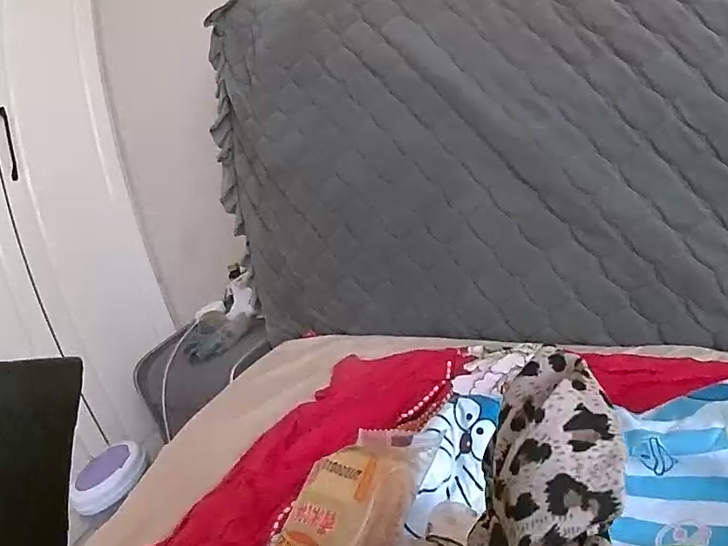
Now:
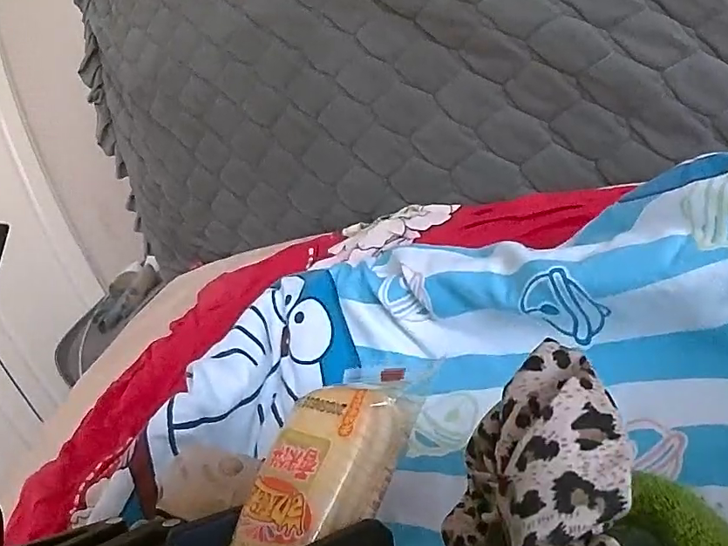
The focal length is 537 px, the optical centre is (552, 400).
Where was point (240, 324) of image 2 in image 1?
[435, 426]
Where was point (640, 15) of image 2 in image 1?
[706, 225]
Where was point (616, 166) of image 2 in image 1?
[673, 330]
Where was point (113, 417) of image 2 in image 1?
[290, 464]
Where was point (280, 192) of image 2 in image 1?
[403, 294]
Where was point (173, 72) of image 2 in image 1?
[315, 166]
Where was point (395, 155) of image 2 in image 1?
[508, 291]
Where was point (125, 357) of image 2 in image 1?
[261, 406]
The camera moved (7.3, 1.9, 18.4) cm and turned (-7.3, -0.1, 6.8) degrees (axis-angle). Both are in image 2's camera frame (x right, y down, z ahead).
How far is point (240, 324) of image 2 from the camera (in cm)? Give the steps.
Same point in image 1: (435, 426)
Lens distortion: too large to triangulate
Depth by eye ≈ 25.2 cm
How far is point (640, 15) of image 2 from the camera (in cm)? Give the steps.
Same point in image 1: (706, 225)
Lens distortion: too large to triangulate
Depth by eye ≈ 32.8 cm
